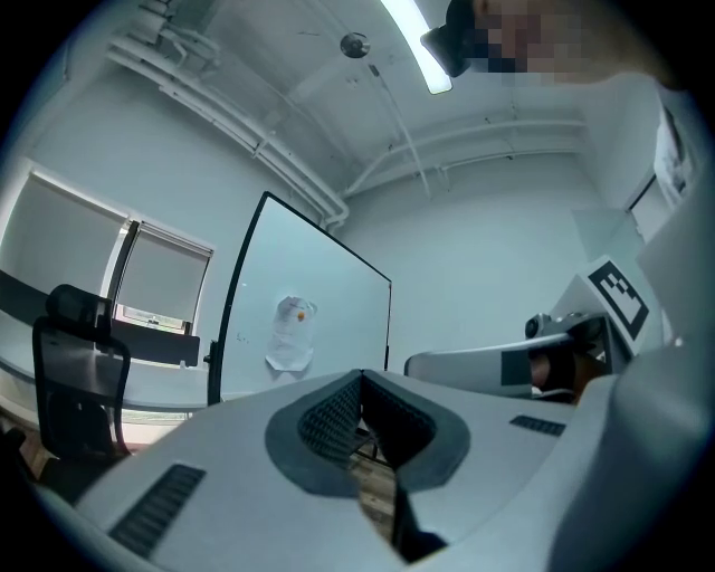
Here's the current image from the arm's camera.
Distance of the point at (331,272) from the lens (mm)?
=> 864 millimetres
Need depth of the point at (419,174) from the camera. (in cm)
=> 225.7 centimetres
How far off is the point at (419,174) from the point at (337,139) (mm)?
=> 1326 millimetres
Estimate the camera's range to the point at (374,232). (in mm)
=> 2286 millimetres
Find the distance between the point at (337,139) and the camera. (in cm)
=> 192.8 centimetres
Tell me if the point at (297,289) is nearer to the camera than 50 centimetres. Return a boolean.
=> false
